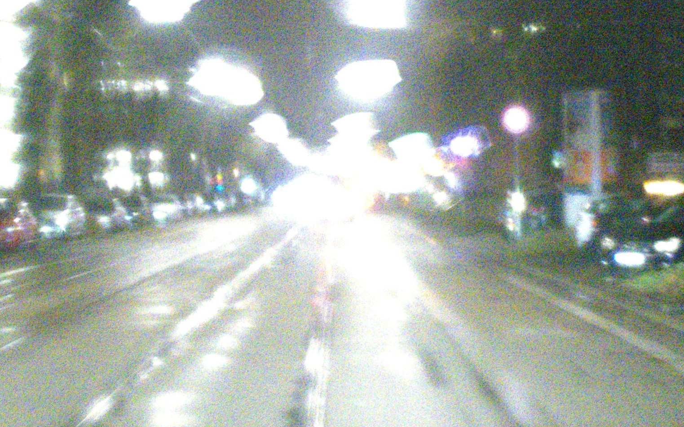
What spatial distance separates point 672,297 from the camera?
20.3m

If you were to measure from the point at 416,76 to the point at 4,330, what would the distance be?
21356 millimetres

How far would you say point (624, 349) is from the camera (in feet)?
48.9

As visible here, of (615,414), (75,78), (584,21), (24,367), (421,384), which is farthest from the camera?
(75,78)

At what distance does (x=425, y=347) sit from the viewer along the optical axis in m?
15.0

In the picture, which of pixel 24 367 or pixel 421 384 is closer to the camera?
pixel 421 384

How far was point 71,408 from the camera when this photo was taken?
1064 cm

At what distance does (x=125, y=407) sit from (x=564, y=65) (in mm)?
27059

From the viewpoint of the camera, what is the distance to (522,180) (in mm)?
36672

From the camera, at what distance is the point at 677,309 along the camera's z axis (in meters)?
18.6

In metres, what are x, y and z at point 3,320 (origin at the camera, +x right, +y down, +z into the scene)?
(-3.92, 1.24, 17.84)

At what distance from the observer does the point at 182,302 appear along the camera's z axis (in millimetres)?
20781

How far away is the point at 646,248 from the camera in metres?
24.4

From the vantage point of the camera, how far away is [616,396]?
11.5 m

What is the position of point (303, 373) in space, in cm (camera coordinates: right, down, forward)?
(-32, 133, 1282)

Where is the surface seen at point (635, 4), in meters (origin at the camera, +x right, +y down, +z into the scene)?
(6.89, -4.86, 36.03)

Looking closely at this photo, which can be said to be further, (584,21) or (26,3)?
(26,3)

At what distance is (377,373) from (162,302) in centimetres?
808

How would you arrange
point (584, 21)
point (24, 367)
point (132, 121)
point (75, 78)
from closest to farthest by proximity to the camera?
point (24, 367), point (584, 21), point (75, 78), point (132, 121)

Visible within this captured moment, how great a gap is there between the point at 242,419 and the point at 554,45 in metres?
27.3

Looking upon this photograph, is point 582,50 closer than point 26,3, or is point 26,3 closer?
point 582,50

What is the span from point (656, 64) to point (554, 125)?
2740 mm

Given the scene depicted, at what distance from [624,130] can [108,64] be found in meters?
19.9
